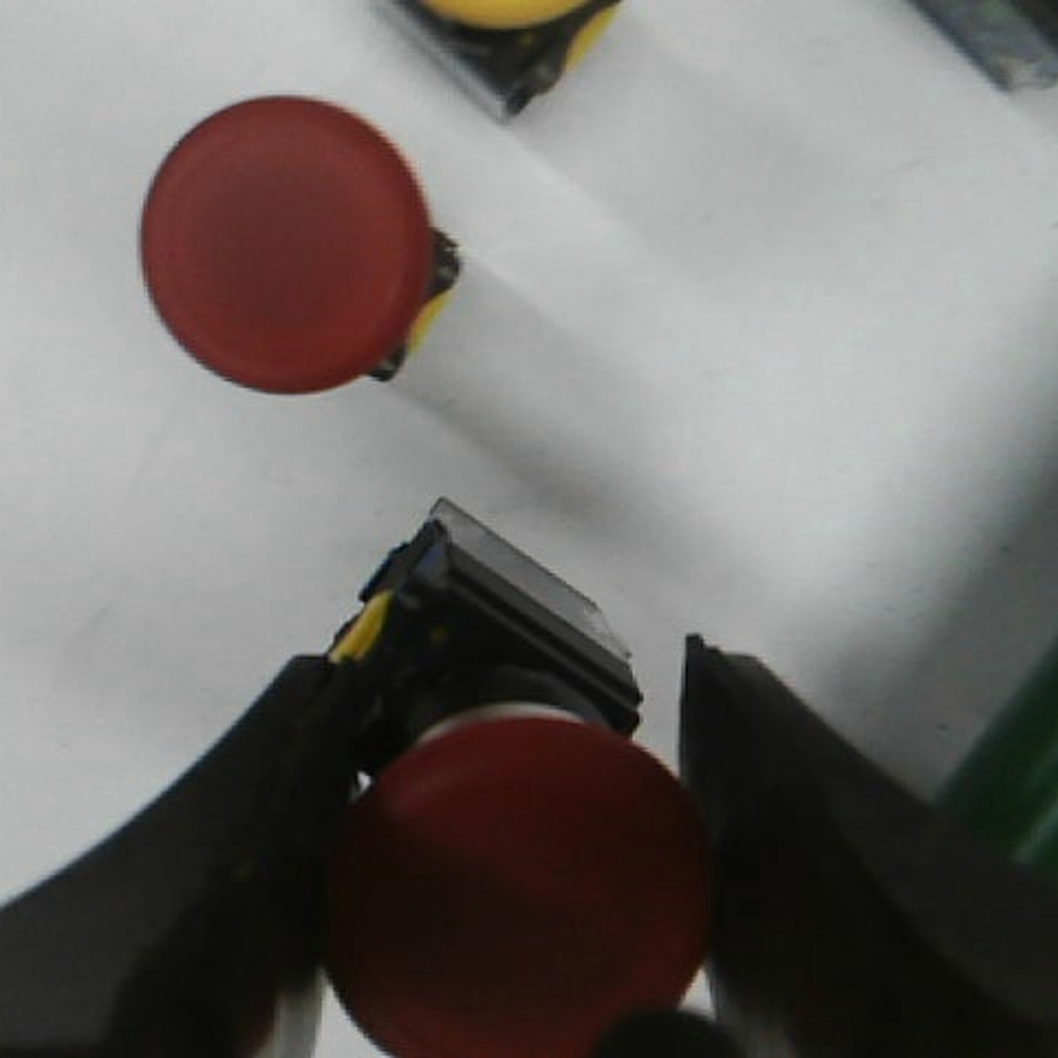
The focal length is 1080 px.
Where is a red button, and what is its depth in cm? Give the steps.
Location: (285, 221)
Edge pixels: (287, 98), (287, 391)
Span in pixels = 391 - 98 = 293 px
Physical span: about 3.8 cm
Distance = focal length * physical span / span in pixels = 1080 * 3.8 / 293 = 14.0 cm
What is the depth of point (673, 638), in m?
0.23
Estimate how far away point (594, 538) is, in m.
0.23
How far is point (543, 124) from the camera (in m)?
0.21
